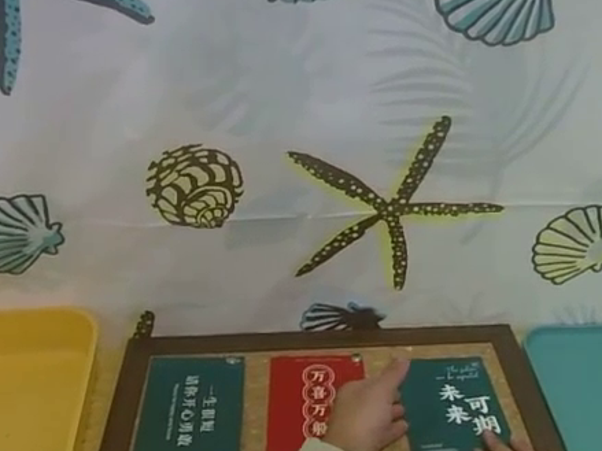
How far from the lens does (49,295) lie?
68.7 centimetres

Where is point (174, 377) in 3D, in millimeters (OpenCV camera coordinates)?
(-122, 162, 679)

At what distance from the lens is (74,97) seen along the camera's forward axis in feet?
1.74

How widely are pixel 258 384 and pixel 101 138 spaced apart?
0.972 feet

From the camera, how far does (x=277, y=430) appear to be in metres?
0.63

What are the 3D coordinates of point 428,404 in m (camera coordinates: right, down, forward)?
(0.117, 0.182, 0.639)

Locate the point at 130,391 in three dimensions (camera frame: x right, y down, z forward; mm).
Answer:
(-160, 173, 664)

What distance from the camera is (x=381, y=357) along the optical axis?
698mm

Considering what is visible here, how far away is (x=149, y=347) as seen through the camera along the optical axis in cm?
71.3

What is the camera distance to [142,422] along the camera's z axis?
0.63 metres

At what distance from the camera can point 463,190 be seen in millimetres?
613

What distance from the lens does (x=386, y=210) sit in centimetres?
62.2

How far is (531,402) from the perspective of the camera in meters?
0.64
